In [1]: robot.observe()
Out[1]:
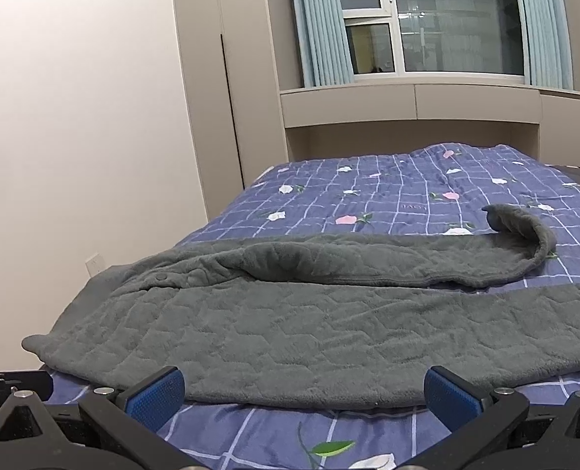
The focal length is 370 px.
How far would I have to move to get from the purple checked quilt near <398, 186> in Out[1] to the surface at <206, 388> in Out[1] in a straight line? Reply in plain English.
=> About 30.8 inches, straight-line.
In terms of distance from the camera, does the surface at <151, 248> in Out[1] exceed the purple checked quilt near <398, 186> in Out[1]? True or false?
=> True
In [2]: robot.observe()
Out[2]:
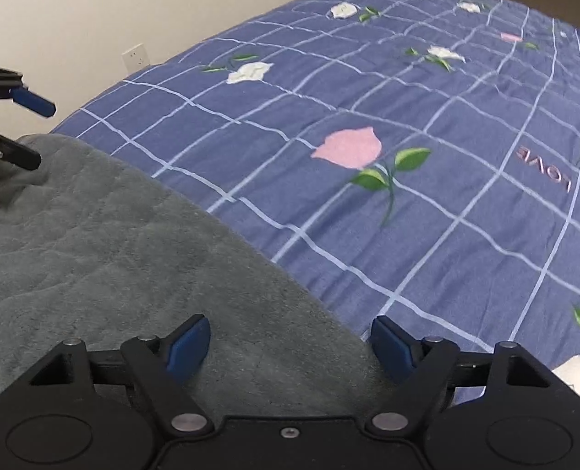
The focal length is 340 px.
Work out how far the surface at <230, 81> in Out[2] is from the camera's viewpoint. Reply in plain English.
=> I'd estimate 12.6 inches.
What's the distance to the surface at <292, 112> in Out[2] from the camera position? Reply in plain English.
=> Approximately 10.8 inches.
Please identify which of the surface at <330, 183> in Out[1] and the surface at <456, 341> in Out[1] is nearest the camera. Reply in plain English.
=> The surface at <456, 341> in Out[1] is the nearer one.
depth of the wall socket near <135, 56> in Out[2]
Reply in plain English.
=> That's 37.8 inches.
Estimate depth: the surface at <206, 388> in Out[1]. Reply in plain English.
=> I'd say 11.9 inches.
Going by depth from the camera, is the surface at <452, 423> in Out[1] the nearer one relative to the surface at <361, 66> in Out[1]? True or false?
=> True
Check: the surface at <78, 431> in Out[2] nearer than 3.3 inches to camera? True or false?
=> True
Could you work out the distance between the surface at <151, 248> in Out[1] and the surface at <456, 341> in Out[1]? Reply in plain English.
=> They're about 62.3 inches apart.
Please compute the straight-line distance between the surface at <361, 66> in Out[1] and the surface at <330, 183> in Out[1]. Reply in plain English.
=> ~64.5 inches
